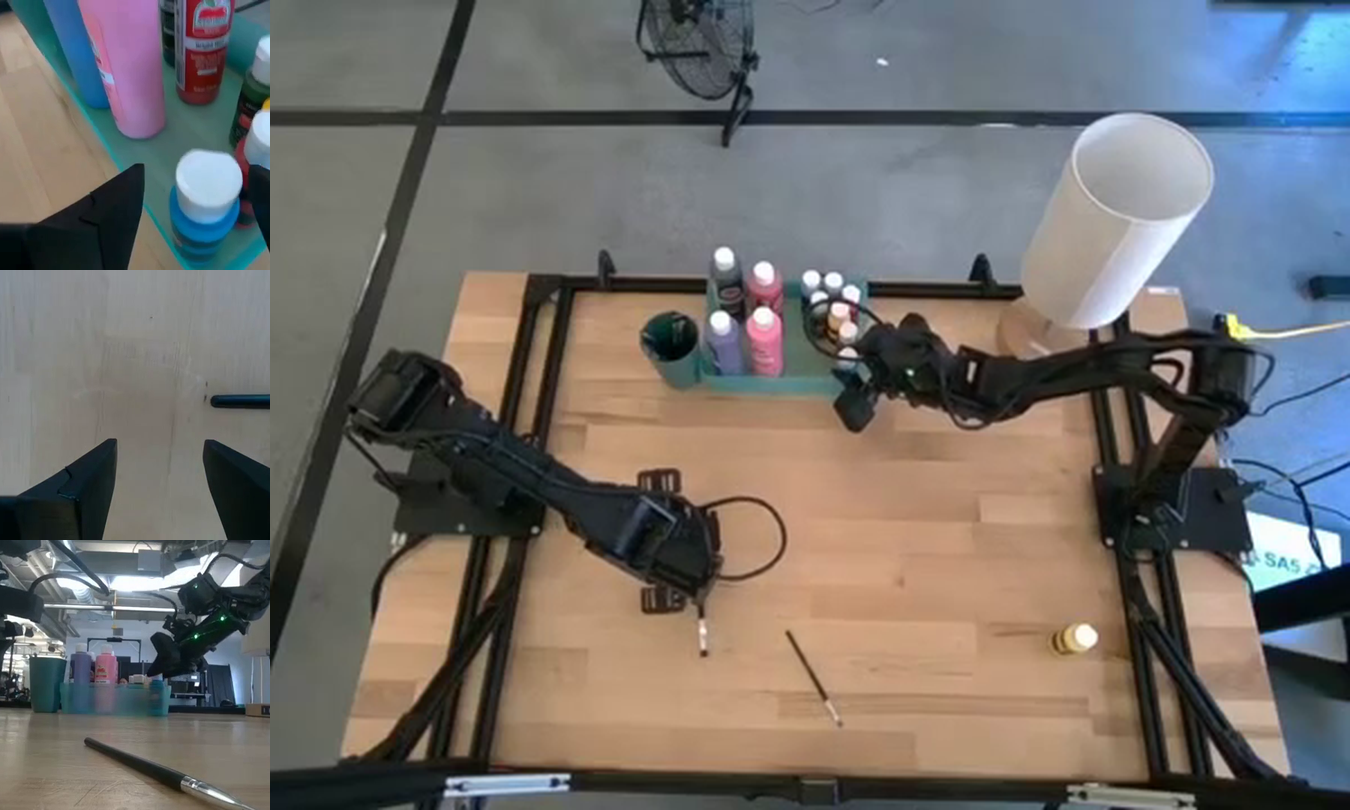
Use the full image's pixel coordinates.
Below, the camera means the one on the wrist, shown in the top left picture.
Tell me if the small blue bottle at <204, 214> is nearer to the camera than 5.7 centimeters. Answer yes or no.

no

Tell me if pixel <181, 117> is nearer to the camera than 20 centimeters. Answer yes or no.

no

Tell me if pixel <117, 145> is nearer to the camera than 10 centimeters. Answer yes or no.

no

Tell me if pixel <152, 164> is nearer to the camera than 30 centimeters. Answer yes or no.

yes

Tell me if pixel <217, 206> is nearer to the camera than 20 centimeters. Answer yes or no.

yes

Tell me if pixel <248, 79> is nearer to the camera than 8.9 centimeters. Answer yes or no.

no

